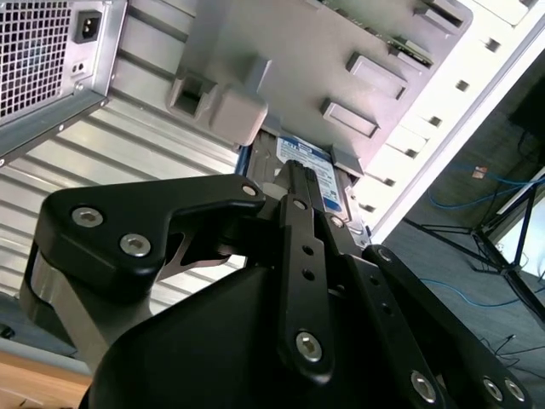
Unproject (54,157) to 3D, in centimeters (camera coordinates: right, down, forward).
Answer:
(-24.8, -5.2, 38.2)

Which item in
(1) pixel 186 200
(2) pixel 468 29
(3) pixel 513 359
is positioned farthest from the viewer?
(3) pixel 513 359

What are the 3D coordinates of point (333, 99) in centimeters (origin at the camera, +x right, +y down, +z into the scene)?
(6.0, -10.0, 32.7)

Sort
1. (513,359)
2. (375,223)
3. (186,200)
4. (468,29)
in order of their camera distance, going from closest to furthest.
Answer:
(186,200) < (468,29) < (375,223) < (513,359)

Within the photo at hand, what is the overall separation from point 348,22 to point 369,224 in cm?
22.7

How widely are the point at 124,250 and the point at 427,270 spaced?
171.4 centimetres

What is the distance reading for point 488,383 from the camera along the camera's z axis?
0.258 feet

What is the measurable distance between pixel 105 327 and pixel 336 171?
0.276 metres

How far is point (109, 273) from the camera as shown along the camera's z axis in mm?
68

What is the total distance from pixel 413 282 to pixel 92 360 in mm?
92

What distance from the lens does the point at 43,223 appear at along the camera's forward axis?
0.072m

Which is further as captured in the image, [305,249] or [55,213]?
[305,249]

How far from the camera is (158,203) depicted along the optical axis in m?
0.088

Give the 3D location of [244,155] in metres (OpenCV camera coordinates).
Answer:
(-0.022, -0.038, 0.274)

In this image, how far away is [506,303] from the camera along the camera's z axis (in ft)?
5.459

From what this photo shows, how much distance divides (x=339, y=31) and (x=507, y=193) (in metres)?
1.350

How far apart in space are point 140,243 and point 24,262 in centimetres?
51.4

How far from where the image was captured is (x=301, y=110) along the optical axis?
33.4cm

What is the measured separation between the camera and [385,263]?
0.364 ft

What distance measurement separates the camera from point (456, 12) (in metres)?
0.268

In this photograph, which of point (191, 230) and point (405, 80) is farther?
point (405, 80)

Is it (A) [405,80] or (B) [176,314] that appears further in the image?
(A) [405,80]

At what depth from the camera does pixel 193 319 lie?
67mm
